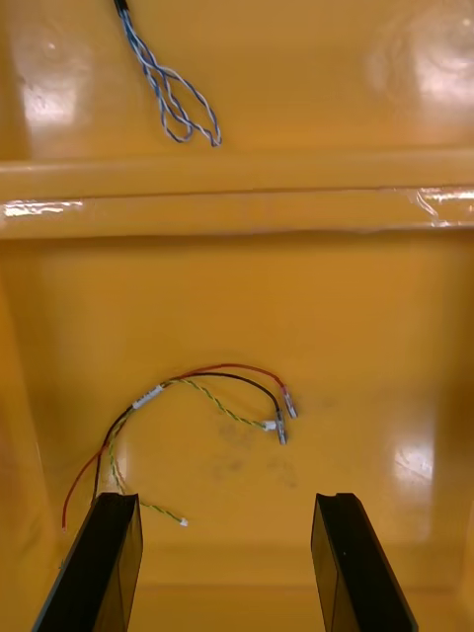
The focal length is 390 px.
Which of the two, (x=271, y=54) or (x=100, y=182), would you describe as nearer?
(x=100, y=182)

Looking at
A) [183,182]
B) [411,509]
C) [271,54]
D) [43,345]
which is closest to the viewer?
[183,182]

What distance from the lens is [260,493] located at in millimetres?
269

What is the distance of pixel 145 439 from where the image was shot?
0.26 meters

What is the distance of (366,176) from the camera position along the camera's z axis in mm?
149

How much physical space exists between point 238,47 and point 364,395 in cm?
20.8

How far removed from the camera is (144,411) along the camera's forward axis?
0.832ft

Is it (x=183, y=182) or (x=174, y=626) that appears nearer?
(x=183, y=182)

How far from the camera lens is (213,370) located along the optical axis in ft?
0.80

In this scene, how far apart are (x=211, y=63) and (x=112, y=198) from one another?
9.8 centimetres

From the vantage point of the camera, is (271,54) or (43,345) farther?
(43,345)

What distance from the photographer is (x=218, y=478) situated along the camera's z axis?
0.27 meters

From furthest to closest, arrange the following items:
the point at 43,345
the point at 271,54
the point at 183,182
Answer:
1. the point at 43,345
2. the point at 271,54
3. the point at 183,182

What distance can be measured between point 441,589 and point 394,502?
0.284 feet

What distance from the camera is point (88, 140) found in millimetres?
208

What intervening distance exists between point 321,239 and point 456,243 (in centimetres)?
7.6

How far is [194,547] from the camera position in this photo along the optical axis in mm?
285

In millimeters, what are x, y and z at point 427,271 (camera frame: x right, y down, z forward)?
(114, -26, 222)

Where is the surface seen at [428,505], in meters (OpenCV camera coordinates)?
(0.139, 0.132, 0.268)

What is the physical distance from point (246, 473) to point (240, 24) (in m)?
0.26

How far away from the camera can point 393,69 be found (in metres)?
0.19

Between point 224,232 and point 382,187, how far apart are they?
6.4 centimetres

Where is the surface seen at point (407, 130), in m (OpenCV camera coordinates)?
(0.093, -0.097, 0.202)
